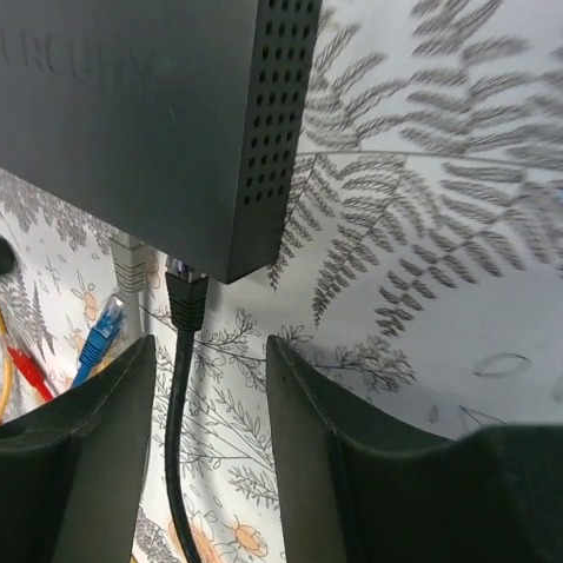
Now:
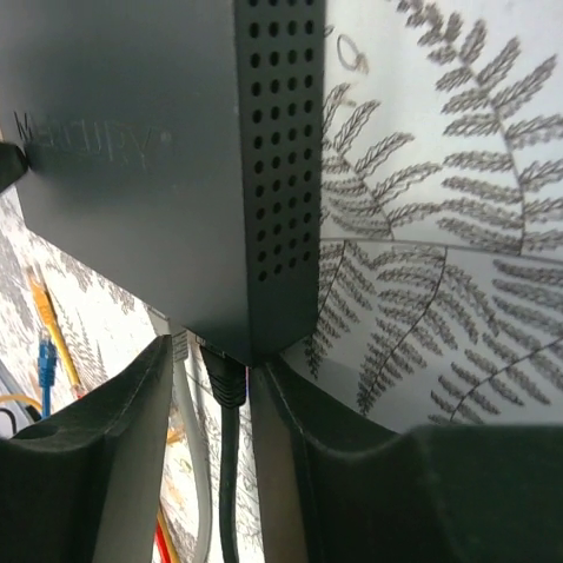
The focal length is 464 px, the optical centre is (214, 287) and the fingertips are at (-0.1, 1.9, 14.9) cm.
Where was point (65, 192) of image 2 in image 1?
[33, 115]
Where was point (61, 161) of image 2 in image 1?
[34, 78]
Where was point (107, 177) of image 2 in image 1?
[92, 98]
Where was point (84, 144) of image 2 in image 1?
[67, 61]
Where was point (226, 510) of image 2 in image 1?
[172, 443]
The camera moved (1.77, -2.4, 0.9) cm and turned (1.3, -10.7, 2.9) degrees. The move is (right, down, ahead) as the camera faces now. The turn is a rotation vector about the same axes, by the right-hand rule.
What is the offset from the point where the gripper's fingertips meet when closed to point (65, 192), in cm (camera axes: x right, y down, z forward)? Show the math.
Same point in image 1: (33, 115)
Lens distortion: small
With the camera's turn undone = (33, 115) rotated by (-1.3, 10.7, -2.9) degrees = (121, 142)
Disparity in x = 121 - 65 = 56 px
Pixels from centre = 121 - 214 = -93 px
Depth = (focal length · move right - pixels from centre · move ahead) / disparity = (464 · 1.77 - (-93) · 0.9) / 56 = (821.28 - (-83.7)) / 56 = 904.98 / 56 = 16.2 cm
Right of the camera = (x - centre x) · depth / focal length = (65 - 214) · 16.2 / 464 = -5.2 cm
Down from the camera = (y - centre y) · depth / focal length = (192 - 287) · 16.2 / 464 = -3.3 cm
From the fingertips = (right, down, depth) - fingertips = (-5.2, -3.3, 16.2) - (-0.1, 1.9, 14.9) = (-5.1, -5.2, 1.3) cm
Between the fingers? no
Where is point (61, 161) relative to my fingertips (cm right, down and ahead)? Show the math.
Same point in image 1: (34, 78)
Lens distortion: small
With the camera's turn undone = (34, 78) rotated by (-1.3, 10.7, -2.9) degrees = (120, 108)
Disparity in x = 120 - 61 = 59 px
Pixels from centre = 120 - 214 = -94 px
Depth = (focal length · move right - pixels from centre · move ahead) / disparity = (464 · 1.77 - (-94) · 0.9) / 59 = (821.28 - (-84.6)) / 59 = 905.88 / 59 = 15.4 cm
Right of the camera = (x - centre x) · depth / focal length = (61 - 214) · 15.4 / 464 = -5.1 cm
Down from the camera = (y - centre y) · depth / focal length = (161 - 287) · 15.4 / 464 = -4.2 cm
From the fingertips = (right, down, depth) - fingertips = (-5.1, -4.2, 15.4) - (-0.1, 1.9, 14.9) = (-5.0, -6.1, 0.5) cm
Between the fingers? no
